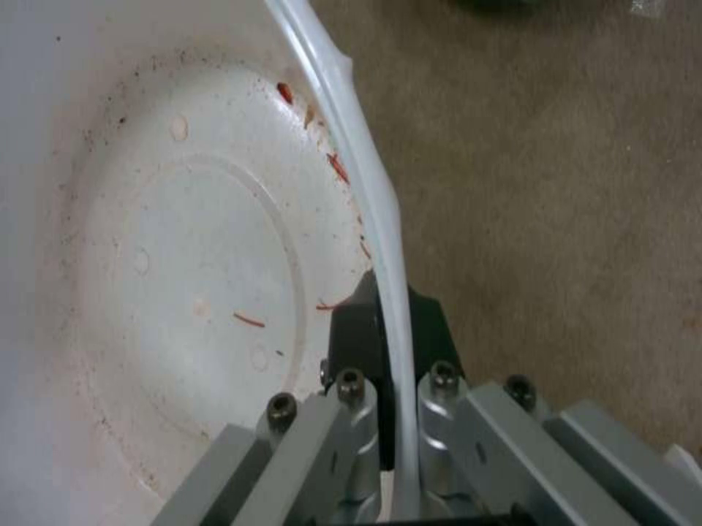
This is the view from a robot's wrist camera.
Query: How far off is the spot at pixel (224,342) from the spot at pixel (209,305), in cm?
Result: Roughly 1.7 centimetres in a straight line.
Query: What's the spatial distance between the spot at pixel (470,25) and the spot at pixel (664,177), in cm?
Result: About 37.7 centimetres, straight-line.
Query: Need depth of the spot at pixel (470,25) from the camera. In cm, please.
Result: It's about 64.2 centimetres away.
